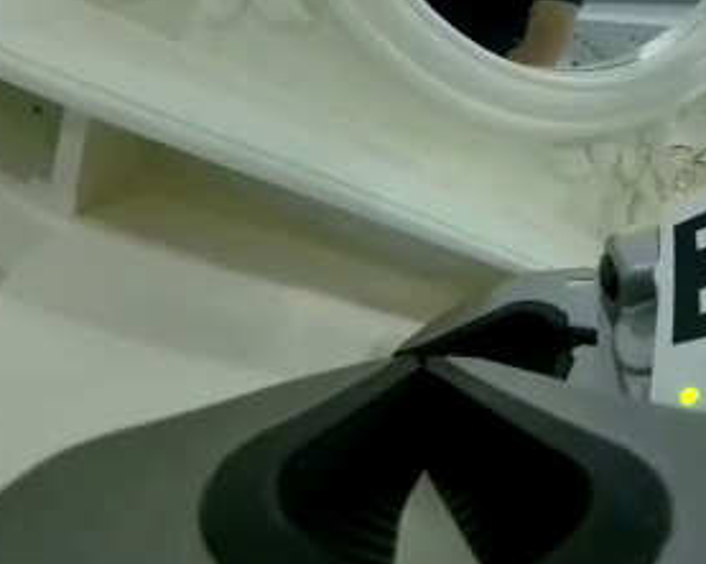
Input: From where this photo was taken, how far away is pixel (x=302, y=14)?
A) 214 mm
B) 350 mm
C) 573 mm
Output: A
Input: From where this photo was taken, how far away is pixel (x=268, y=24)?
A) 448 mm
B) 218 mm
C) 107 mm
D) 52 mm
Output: B
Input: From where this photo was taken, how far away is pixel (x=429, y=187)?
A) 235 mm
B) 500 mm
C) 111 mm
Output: A
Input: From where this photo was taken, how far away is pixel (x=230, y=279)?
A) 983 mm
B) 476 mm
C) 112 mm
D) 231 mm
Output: D
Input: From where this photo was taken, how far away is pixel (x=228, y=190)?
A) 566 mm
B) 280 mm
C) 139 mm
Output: B
